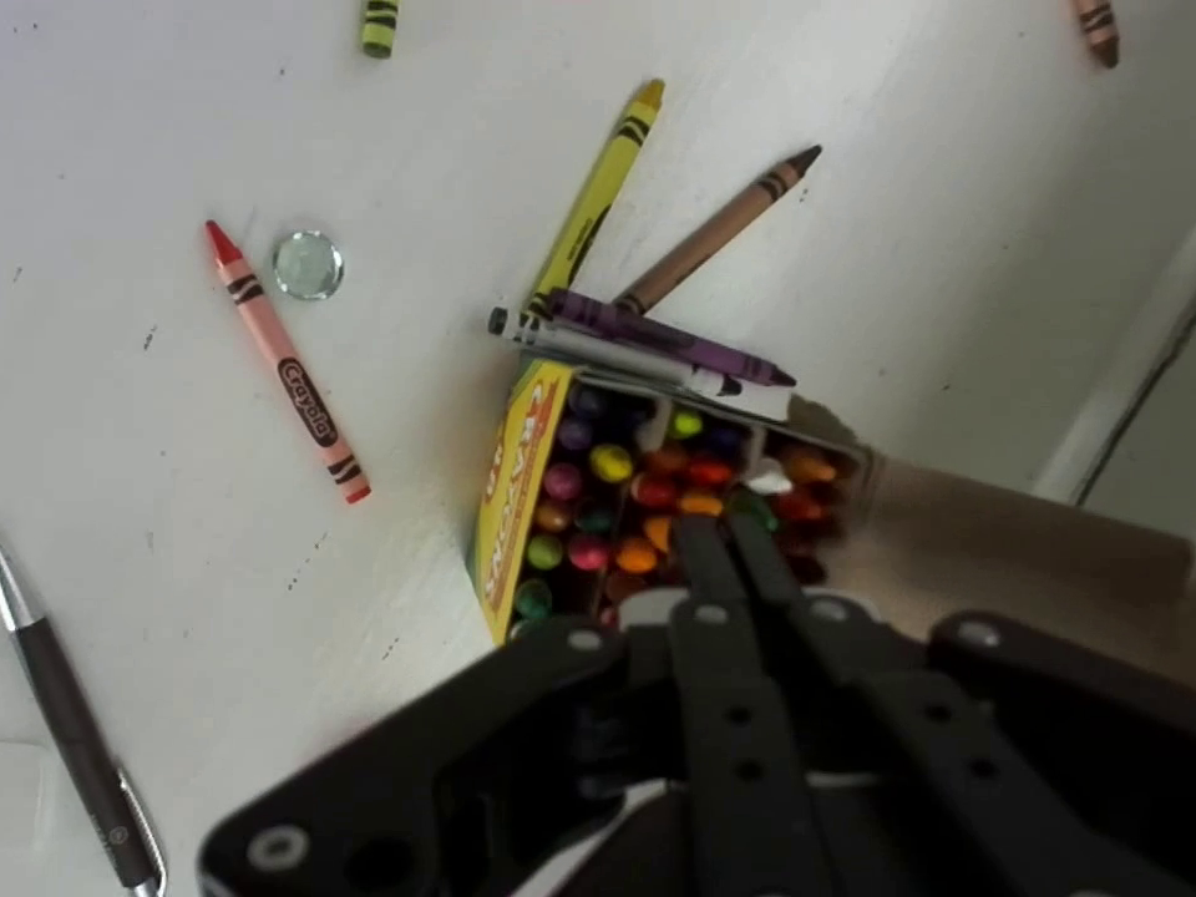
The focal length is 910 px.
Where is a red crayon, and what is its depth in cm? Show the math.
Pixel: (238, 278)
Endpoints: (207, 221), (360, 499)
Apparent size = √((360 − 207)² + (499 − 221)²) = 317 px
Actual size ≈ 9.1 cm
Distance = focal length × actual size ÷ apparent size = 910 × 9.1 ÷ 317 = 26.1 cm
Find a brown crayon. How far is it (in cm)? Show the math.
Pixel: (687, 257)
Endpoints: (626, 309), (817, 145)
Apparent size = √((817 − 626)² + (309 − 145)²) = 252 px
Actual size ≈ 8.1 cm
Distance = focal length × actual size ÷ apparent size = 910 × 8.1 ÷ 252 = 29.2 cm
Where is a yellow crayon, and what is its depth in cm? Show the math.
Pixel: (577, 234)
Endpoints: (536, 314), (657, 80)
Apparent size = √((657 − 536)² + (314 − 80)²) = 263 px
Actual size ≈ 7.9 cm
Distance = focal length × actual size ÷ apparent size = 910 × 7.9 ÷ 263 = 27.3 cm
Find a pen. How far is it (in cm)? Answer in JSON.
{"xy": [100, 783], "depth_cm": 27.9}
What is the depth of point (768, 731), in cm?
9.4
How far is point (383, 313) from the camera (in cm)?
27.6
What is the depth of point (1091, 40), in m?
0.301
